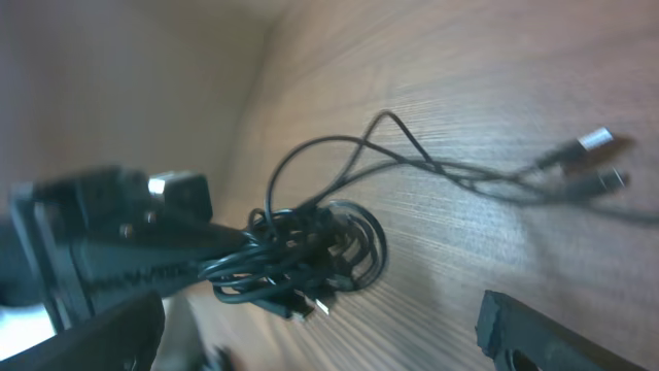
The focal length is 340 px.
Would moving the gripper 5cm in its pointing direction leave it still before the small plug at column 573, row 150?
1. Yes 2. No
1.
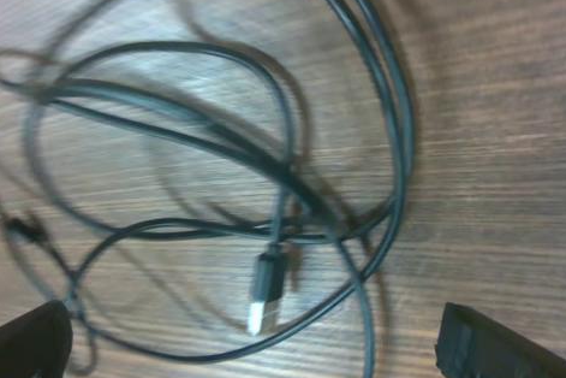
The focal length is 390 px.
Would moving the gripper 6cm in its pointing direction leave it still before the small plug at column 270, row 260?
1. No 2. Yes
1.
